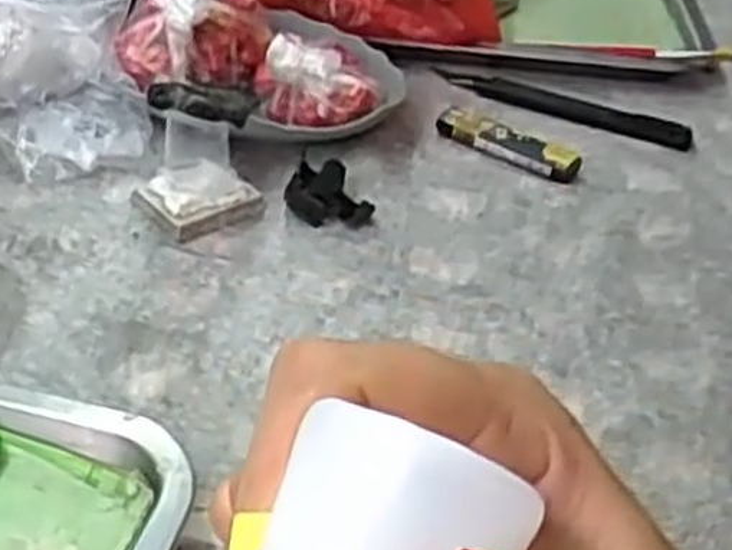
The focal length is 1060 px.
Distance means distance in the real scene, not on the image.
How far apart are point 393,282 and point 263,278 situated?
5.8 centimetres

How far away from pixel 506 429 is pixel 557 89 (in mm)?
481

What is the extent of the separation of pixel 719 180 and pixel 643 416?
0.193 metres

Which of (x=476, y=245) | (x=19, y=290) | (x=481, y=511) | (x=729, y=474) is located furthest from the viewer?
(x=476, y=245)

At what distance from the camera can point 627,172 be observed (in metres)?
0.570

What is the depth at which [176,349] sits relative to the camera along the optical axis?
432 millimetres

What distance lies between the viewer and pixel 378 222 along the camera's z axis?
517mm

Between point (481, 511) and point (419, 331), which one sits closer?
point (481, 511)

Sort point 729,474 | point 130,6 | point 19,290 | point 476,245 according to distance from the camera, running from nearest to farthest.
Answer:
point 729,474
point 19,290
point 476,245
point 130,6

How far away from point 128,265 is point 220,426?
105 millimetres

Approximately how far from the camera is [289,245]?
1.631 ft

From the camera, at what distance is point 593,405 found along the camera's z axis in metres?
0.431

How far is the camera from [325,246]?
0.499m

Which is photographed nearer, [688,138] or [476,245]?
[476,245]

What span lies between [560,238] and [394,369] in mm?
363

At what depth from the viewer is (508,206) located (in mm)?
539

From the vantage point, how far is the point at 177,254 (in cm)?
48.0

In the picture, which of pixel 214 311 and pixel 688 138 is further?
pixel 688 138

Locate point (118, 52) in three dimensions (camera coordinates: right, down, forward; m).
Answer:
(-0.130, -0.116, 0.553)

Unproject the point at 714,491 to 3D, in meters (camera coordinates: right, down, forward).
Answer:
(0.127, 0.080, 0.397)

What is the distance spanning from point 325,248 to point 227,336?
7.9 cm

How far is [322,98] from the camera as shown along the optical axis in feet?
1.837

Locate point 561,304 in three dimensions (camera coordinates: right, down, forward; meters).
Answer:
(0.086, 0.013, 0.478)
